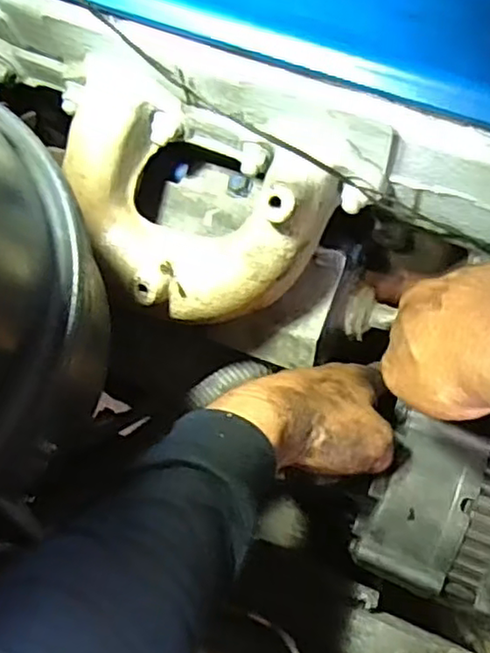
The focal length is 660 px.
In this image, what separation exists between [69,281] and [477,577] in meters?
0.313

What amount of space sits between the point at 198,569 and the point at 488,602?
0.218 m

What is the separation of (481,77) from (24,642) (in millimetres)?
306

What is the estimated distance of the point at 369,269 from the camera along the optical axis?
49.0cm

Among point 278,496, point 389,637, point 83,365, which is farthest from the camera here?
point 278,496

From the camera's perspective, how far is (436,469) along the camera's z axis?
41.3 cm

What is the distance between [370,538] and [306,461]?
0.297 ft

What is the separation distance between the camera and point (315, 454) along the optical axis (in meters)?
0.371

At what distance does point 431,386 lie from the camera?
12.41 inches

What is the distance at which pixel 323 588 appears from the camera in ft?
1.696

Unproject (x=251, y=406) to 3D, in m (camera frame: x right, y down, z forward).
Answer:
(0.004, 0.043, 0.353)

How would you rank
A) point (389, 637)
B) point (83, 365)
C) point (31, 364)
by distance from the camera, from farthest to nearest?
point (389, 637), point (83, 365), point (31, 364)

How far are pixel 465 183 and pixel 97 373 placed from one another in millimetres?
214

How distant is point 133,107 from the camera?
1.238ft

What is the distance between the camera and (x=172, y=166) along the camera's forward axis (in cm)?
44.6

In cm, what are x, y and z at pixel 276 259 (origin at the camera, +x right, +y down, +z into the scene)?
(1.7, -3.7, 35.7)

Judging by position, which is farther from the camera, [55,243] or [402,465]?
[402,465]

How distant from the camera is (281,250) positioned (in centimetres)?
35.4

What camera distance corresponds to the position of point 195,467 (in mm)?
310

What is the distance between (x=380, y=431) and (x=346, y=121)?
175mm

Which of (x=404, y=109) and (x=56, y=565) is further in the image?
(x=404, y=109)

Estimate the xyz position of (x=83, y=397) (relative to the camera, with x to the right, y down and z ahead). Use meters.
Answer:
(-0.078, 0.034, 0.320)

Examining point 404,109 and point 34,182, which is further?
point 404,109
